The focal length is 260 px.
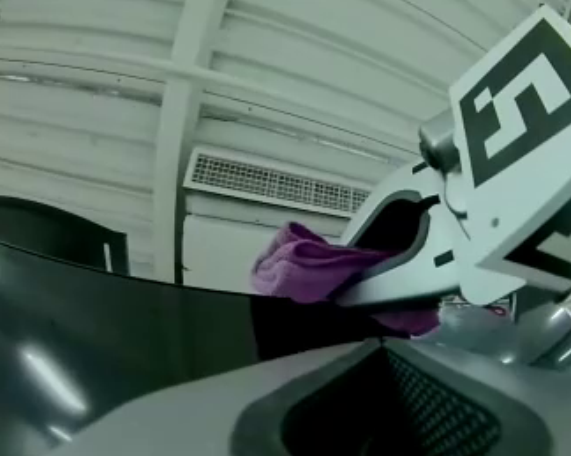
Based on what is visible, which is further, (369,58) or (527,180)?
(369,58)

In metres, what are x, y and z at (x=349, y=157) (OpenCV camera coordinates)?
(0.326, -0.374, 1.355)

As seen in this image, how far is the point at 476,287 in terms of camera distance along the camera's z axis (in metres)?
0.090

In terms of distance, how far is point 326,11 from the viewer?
0.995m

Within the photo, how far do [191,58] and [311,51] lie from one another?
526 mm

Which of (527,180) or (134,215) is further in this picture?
(134,215)

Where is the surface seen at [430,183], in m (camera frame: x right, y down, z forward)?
(0.081, -0.025, 0.134)

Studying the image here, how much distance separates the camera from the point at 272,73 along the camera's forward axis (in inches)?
45.09

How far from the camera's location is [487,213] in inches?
2.54

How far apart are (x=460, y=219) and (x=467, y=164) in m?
0.033

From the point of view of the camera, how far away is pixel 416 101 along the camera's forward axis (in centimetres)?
118.7

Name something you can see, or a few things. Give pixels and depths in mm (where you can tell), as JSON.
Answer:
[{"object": "cloth", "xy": [312, 261], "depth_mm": 159}, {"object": "dark screen", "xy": [4, 335]}]

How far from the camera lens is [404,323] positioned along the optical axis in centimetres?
16.4

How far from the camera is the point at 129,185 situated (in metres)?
1.387

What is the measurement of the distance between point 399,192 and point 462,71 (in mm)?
1508

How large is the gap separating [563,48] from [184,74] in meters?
1.132

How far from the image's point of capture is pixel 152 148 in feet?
4.269

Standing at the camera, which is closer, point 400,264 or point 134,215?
point 400,264
